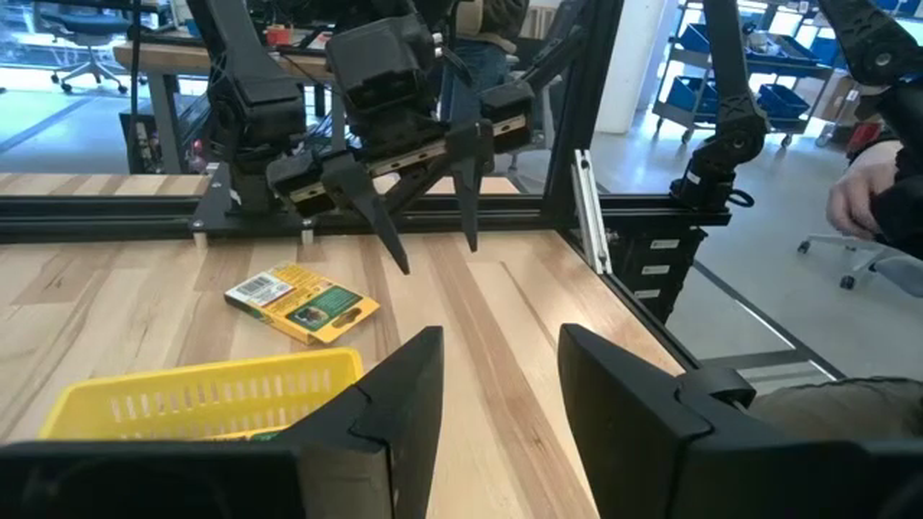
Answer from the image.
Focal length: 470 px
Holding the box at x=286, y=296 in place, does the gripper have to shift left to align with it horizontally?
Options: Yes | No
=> Yes
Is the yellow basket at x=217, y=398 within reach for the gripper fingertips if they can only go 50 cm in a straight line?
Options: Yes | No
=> Yes
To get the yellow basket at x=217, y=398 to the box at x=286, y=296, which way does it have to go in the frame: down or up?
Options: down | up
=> up
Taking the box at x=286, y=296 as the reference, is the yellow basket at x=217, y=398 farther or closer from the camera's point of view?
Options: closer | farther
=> closer
